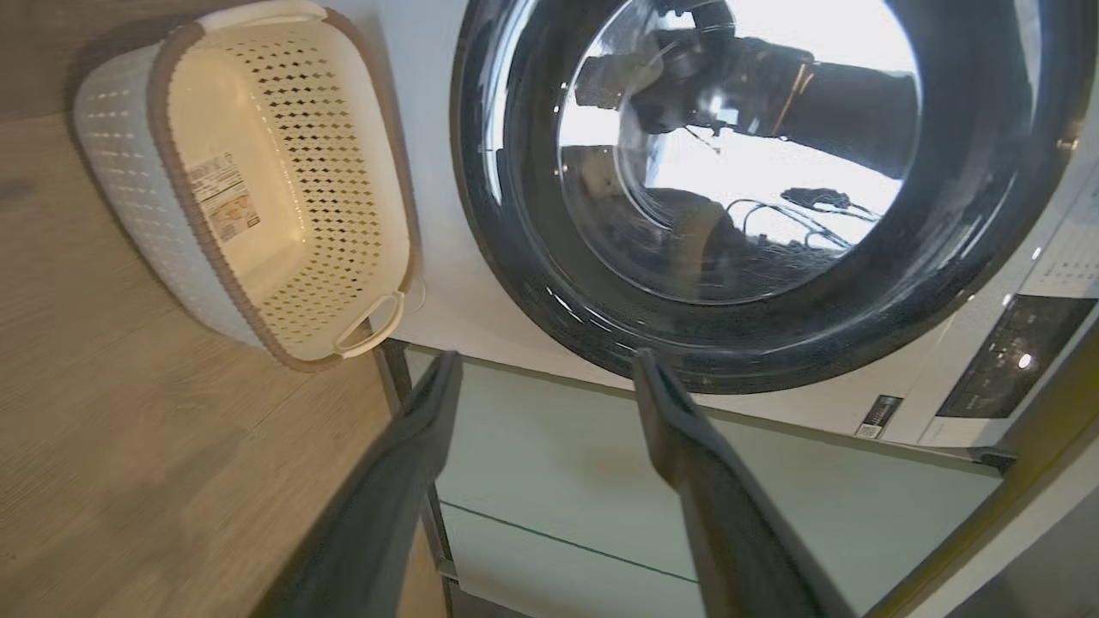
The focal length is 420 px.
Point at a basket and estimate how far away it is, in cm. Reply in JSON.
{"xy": [234, 140], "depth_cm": 42.8}
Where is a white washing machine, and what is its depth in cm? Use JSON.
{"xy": [765, 187], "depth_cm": 39.7}
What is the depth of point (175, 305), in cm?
40.5
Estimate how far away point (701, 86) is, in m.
0.375
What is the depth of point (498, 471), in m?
0.742
